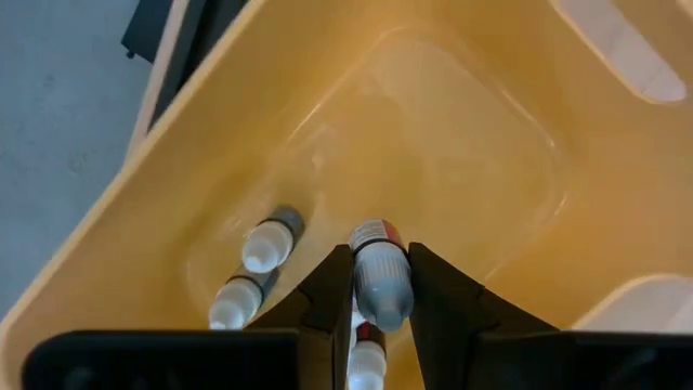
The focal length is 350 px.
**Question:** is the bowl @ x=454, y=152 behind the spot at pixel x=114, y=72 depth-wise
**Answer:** No

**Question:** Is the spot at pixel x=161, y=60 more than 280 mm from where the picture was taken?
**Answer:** No

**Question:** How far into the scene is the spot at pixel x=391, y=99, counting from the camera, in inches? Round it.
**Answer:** 6 in

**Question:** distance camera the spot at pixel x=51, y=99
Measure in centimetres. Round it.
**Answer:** 98 cm

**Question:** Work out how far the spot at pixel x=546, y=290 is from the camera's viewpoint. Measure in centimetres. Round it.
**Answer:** 14 cm

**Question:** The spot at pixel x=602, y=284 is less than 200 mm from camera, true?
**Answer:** Yes

